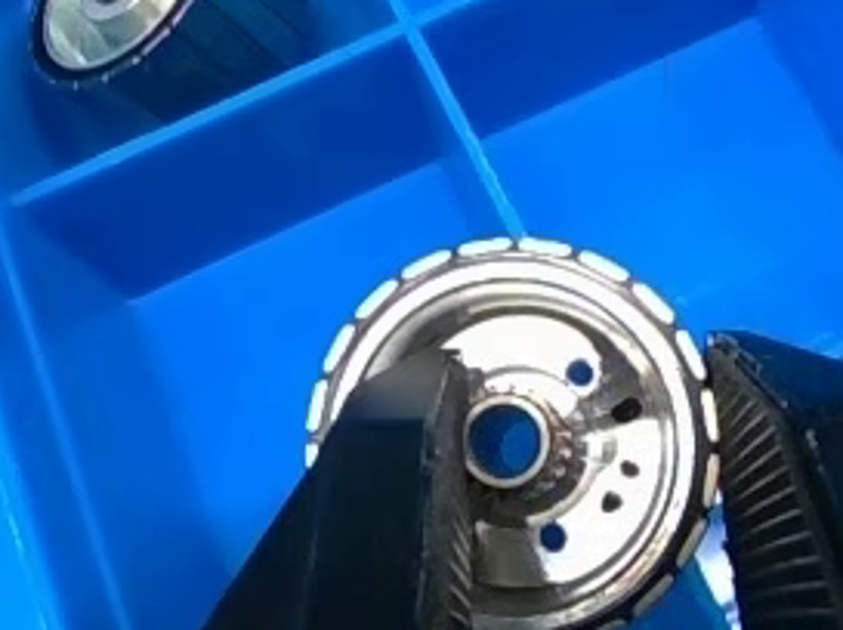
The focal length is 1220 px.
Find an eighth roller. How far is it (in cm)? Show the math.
Location: (526, 440)
Edges: (398, 276), (668, 586)
Span in the image = √((668 − 398)² + (586 − 276)²) = 411 px
Physical span ≈ 3.6 cm
Depth = focal length × physical span ÷ span in the image = 1220 × 3.6 ÷ 411 = 10.7 cm
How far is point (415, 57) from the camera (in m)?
0.152
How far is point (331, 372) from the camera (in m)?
0.110
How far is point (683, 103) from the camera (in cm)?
18.2
